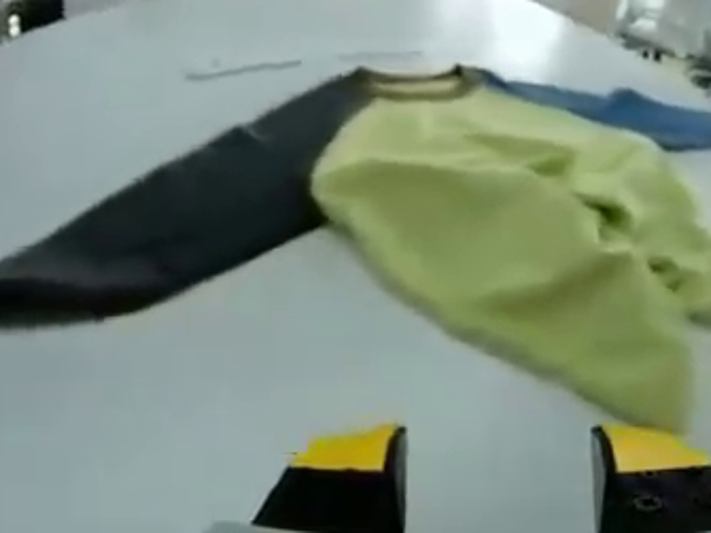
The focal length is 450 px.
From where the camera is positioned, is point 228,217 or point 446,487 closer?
point 446,487

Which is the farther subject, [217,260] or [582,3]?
[582,3]

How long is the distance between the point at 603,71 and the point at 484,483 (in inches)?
23.51

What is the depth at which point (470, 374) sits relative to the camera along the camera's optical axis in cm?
20.0

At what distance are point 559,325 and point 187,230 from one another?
8.71 inches

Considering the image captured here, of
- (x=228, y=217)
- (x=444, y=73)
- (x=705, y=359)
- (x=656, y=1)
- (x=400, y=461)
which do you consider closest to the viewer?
(x=400, y=461)

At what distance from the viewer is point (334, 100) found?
1.244 ft

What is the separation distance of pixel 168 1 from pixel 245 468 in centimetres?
92.3

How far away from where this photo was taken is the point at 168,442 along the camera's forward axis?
0.177 m

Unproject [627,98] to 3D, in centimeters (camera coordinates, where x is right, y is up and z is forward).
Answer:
(31.0, 20.1, 43.4)

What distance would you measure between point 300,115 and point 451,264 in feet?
0.660

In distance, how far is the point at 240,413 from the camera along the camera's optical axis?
189mm

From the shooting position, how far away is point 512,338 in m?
0.209

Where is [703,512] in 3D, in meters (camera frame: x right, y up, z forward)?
(0.060, -0.049, 0.056)

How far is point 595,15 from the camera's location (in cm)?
259.4

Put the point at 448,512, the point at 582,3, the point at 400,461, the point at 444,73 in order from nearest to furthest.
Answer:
the point at 400,461, the point at 448,512, the point at 444,73, the point at 582,3

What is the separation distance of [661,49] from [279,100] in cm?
321.3

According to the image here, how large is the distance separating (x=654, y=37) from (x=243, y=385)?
11.659ft

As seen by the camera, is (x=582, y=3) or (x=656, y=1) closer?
(x=582, y=3)

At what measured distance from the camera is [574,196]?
239 mm

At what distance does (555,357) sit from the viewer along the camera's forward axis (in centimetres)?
20.0

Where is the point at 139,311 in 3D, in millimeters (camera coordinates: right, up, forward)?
(-122, -25, 228)

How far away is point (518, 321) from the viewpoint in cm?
21.4
